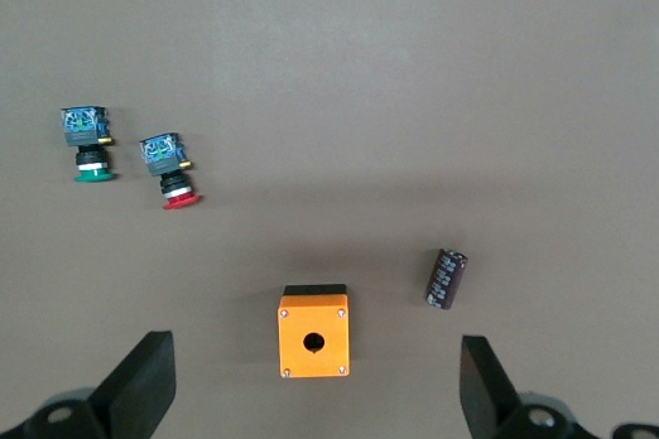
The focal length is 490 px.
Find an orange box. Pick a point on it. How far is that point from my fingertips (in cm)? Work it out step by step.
Where the fingertips would meet: at (322, 347), depth: about 16.4 cm
Orange box: at (313, 312), depth: about 50.2 cm
Ahead = object depth - fingertip depth = 50.2 - 16.4 = 33.8 cm
Right of the fingertips: about -3.1 cm
Down from the fingertips: about 8.7 cm
Distance = sqrt(ahead^2 + right^2 + down^2) = sqrt(33.8^2 + (-3.1)^2 + 8.7^2) = 35.0 cm
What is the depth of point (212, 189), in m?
0.542
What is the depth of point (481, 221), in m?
0.557
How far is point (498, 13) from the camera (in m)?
0.523
